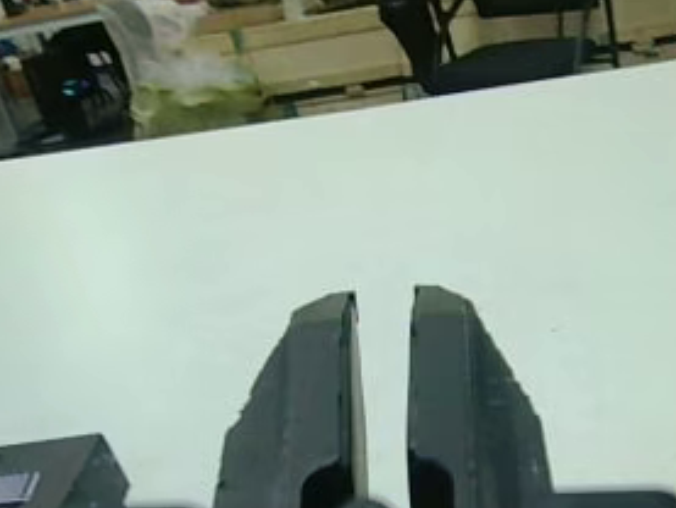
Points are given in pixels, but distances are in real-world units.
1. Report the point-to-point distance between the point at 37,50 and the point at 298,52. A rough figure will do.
6 feet
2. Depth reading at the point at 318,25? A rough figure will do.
9 feet
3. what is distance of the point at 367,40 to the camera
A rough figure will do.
9 feet
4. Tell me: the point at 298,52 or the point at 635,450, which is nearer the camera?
the point at 635,450
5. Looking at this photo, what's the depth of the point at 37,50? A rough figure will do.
13 feet
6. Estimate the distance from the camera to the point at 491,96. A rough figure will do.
2 feet
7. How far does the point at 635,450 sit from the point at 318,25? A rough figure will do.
9 feet
